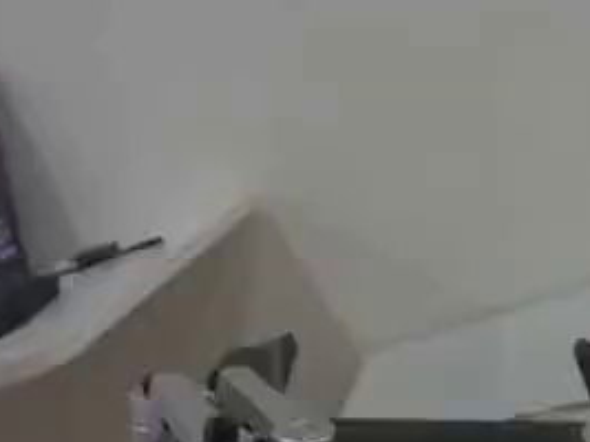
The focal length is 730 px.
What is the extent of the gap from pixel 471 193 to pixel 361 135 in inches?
4.99

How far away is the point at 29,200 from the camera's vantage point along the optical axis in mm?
889

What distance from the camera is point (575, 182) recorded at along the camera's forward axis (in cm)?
68.1

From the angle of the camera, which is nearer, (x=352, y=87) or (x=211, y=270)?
(x=352, y=87)

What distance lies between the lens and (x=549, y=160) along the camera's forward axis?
2.244 ft

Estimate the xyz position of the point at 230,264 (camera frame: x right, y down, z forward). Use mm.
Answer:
(-67, 47, 831)

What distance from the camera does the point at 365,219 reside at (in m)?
0.765

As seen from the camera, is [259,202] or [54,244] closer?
[259,202]

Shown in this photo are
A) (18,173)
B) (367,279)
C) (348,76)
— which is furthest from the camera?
(18,173)

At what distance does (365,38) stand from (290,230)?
0.728 ft

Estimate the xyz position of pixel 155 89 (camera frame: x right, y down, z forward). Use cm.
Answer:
(-14.5, -14.1, 80.0)

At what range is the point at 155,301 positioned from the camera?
873 mm

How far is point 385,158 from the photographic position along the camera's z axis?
73.9 cm

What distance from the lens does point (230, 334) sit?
2.818 feet

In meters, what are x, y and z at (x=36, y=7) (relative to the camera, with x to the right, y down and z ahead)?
(-0.274, -0.231, 0.819)

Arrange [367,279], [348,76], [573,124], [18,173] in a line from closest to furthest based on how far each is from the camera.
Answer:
[573,124]
[348,76]
[367,279]
[18,173]

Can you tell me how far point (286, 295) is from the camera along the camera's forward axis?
2.695 ft

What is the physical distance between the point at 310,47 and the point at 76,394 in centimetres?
52.1

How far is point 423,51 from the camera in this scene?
2.279 feet

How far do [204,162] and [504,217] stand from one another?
326mm

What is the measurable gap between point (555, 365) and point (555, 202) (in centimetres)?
17.5

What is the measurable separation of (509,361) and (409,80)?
28.4 centimetres

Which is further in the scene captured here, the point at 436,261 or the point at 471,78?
the point at 436,261
